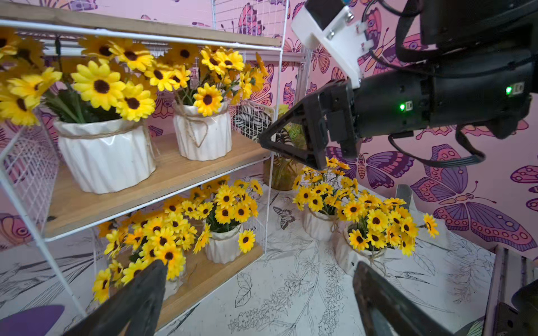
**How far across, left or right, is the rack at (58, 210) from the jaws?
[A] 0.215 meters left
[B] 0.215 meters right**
A

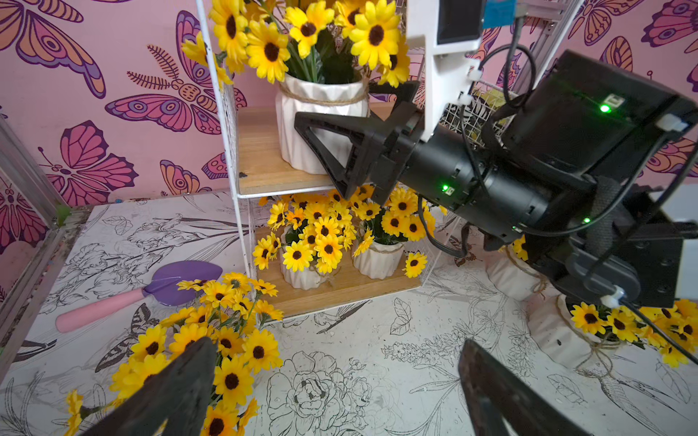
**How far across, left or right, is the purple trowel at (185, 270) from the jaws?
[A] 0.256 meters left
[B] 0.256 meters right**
A

